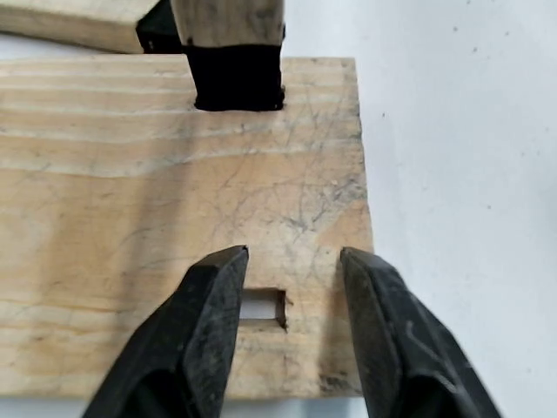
### How far off is the spot at pixel x=218, y=254 from whoever took this picture? Roughly is fine.
9 cm.

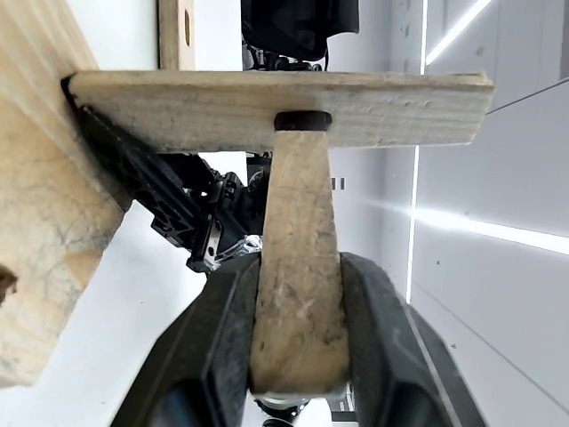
### How far off is the spot at pixel x=86, y=104 from whoever took this picture? Roughly is fine.
11 cm.

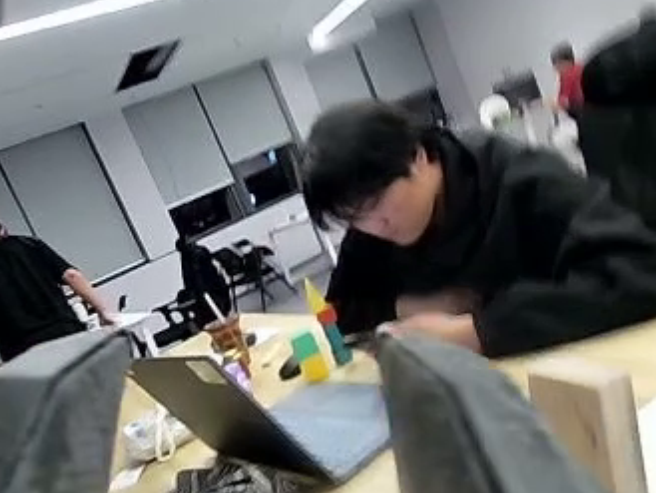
### How far off is the spot at pixel x=439, y=252 from whoever took this picture? Roughly is fine.
94 cm.

